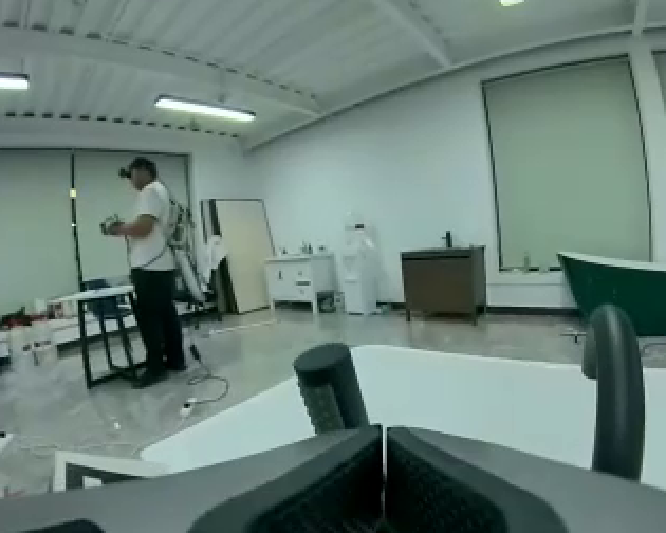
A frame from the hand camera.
dist the surface at x=311, y=218 to the surface at x=204, y=159? Spell it out.

ten feet

Please tell me the depth of the surface at x=178, y=53 as seen from the camera. Spell it out.

fifteen feet

how much deeper in the frame is the surface at x=311, y=218 than the surface at x=343, y=20
Spell it out.

eight feet

